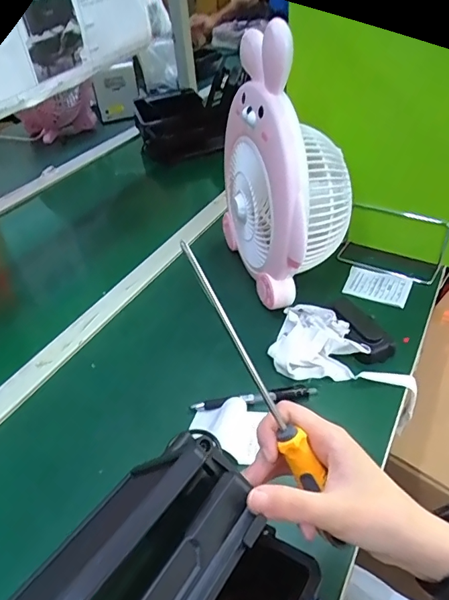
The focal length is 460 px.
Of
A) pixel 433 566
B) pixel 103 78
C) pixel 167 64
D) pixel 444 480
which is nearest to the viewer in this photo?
pixel 433 566

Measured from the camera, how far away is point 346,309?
1.997 feet

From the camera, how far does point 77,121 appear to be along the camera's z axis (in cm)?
127.7

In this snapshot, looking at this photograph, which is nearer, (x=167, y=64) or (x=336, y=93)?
(x=336, y=93)

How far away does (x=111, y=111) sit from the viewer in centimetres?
133.3

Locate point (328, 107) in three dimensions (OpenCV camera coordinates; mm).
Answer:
(173, -320, 765)

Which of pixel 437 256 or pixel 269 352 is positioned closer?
pixel 269 352

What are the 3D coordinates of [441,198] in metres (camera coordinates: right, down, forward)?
(0.315, -0.147, 0.667)

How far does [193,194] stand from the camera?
1378 mm

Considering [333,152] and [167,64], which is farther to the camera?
[167,64]

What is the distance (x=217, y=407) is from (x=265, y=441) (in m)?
0.217

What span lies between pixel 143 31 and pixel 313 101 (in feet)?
1.066

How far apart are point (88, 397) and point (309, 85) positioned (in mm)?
631

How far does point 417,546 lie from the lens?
0.287 metres

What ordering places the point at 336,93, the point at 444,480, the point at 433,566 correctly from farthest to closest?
1. the point at 336,93
2. the point at 444,480
3. the point at 433,566

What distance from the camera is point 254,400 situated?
20.73 inches

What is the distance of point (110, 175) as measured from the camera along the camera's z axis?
152.6 cm

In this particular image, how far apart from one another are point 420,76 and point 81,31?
1.266ft

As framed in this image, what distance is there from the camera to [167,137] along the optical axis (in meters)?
1.120

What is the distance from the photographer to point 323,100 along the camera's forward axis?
0.775m

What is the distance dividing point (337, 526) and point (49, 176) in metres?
1.031

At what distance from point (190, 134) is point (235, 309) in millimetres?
704

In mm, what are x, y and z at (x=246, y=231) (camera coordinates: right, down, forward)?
(31, -98, 657)
